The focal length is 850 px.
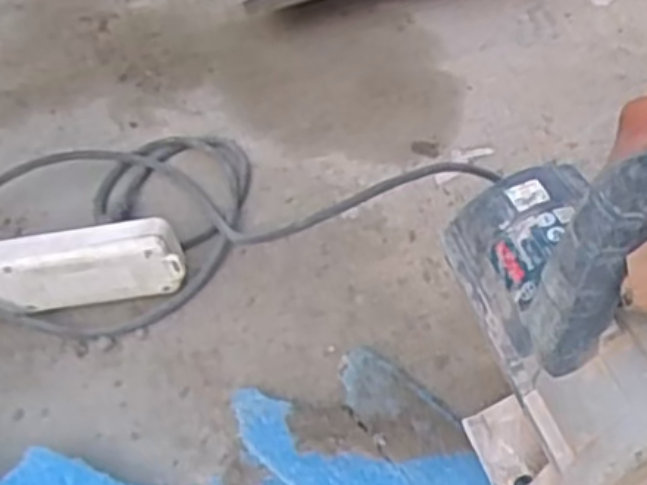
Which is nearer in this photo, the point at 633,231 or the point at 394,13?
the point at 633,231

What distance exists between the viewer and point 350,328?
604 millimetres

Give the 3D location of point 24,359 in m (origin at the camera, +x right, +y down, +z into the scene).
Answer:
(-0.206, 0.085, 0.648)

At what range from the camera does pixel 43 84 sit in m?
0.813

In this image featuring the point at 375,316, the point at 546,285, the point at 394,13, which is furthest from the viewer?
the point at 394,13

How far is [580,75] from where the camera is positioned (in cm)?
70.1

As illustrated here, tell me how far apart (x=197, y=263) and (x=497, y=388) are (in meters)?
0.247

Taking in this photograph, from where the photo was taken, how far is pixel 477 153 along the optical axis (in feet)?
2.212

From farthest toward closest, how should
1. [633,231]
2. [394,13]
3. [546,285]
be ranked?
[394,13] → [546,285] → [633,231]

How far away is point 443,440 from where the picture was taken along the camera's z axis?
1.699 ft

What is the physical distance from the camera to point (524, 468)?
17.57 inches

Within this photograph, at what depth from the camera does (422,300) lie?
0.603 m

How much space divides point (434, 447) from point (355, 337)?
0.112m

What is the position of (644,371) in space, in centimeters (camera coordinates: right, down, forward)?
(14.0, 5.6, 35.2)

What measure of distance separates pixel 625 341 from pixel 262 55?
50.9cm

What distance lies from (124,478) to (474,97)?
15.60 inches

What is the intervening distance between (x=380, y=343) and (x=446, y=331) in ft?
0.154

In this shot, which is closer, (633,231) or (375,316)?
(633,231)

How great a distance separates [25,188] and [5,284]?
114mm

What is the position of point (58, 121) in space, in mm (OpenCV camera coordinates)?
(-218, -101, 782)

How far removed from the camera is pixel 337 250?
0.647m

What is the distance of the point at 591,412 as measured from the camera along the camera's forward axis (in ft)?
1.190
